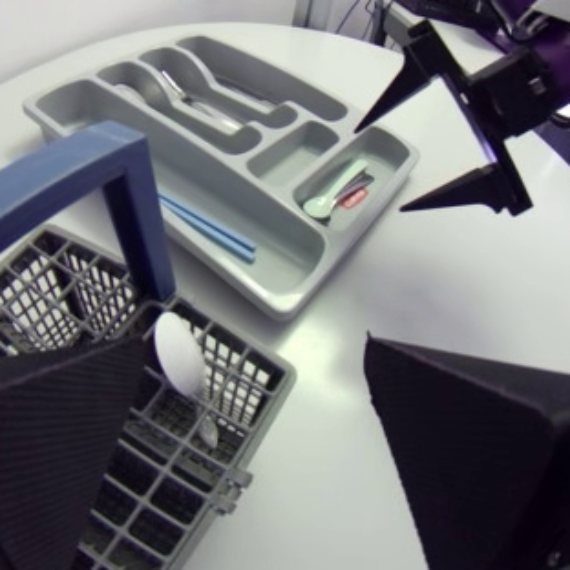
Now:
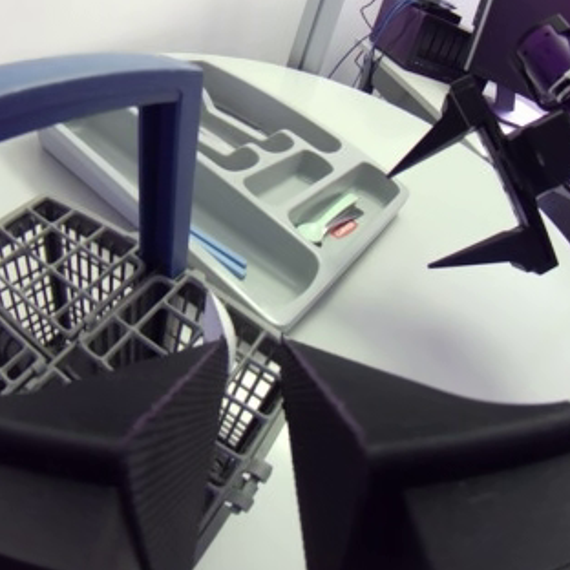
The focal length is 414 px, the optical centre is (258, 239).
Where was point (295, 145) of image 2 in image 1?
[298, 117]
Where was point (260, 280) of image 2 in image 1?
[270, 262]
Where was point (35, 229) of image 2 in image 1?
[40, 260]
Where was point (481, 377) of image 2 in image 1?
[494, 343]
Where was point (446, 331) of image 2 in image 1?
[459, 297]
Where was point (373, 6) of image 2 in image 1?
out of view
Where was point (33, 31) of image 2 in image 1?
[29, 29]
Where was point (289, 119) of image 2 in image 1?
[293, 88]
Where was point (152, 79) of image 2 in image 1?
[91, 169]
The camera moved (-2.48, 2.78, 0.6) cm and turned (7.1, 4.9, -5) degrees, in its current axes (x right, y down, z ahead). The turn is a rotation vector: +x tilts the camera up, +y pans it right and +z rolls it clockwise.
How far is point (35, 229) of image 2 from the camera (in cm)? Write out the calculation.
Same point in image 1: (40, 260)
Lens distortion: too large to triangulate
Depth ≈ 17.8 cm
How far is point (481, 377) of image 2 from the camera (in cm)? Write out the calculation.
Same point in image 1: (494, 343)
Lens distortion: too large to triangulate
Depth ≈ 31.9 cm
